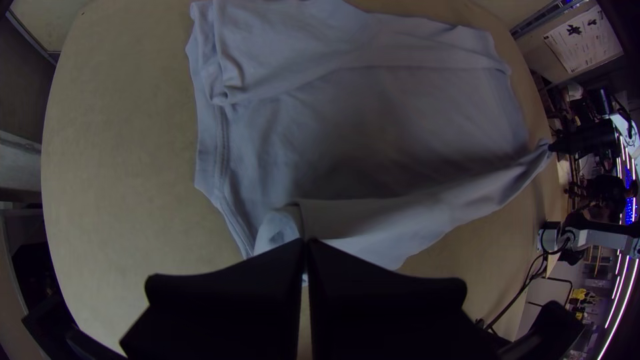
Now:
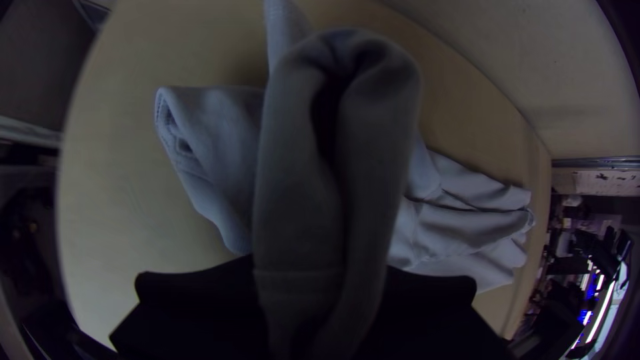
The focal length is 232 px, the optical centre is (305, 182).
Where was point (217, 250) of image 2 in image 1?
[115, 105]
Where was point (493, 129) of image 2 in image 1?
out of view
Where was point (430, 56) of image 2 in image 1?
out of view
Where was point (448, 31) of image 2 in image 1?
out of view
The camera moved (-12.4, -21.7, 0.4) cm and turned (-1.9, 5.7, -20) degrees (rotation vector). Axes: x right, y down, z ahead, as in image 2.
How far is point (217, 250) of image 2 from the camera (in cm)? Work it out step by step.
In image 1: (115, 105)
Lens distortion: too large to triangulate
Depth by eye ≈ 15.7 cm
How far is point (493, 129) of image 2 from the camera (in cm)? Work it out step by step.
In image 1: out of view, so can't triangulate
Depth by eye ≈ 28.0 cm
